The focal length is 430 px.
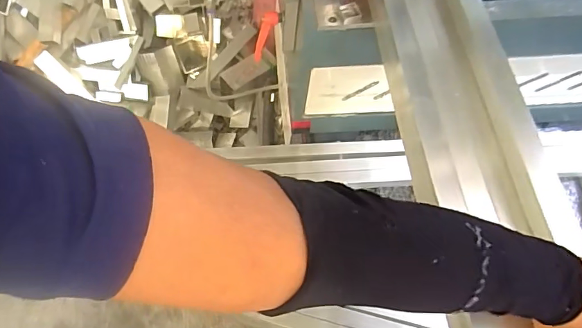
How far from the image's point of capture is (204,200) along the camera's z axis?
171 millimetres

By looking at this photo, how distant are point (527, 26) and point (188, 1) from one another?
1.023 meters

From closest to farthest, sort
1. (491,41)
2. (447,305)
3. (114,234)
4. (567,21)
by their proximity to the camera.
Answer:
(114,234), (447,305), (491,41), (567,21)

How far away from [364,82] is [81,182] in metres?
0.664

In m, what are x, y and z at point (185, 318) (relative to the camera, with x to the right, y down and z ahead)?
(-0.322, 0.463, 1.245)

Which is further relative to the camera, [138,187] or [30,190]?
[138,187]

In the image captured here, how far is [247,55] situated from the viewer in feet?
4.900

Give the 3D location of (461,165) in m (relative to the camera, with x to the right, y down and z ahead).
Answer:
(0.173, 0.002, 0.486)

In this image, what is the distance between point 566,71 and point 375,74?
0.318m

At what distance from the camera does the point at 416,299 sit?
0.883ft

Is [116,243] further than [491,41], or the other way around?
[491,41]

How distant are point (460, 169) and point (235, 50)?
1.149 meters

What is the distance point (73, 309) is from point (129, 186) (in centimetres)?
135.9

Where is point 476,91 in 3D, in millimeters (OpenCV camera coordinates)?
(204, -82, 532)

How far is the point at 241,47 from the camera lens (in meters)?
1.484

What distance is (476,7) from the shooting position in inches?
23.36

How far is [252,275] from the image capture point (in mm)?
183

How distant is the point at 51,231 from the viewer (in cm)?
13.4

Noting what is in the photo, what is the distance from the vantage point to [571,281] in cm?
34.1

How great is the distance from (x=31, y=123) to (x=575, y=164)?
3.042 feet

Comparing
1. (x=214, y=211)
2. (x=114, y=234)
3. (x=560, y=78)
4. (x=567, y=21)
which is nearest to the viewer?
(x=114, y=234)

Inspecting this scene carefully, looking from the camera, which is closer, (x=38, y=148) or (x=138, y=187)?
(x=38, y=148)

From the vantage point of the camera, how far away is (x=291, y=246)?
0.192 m
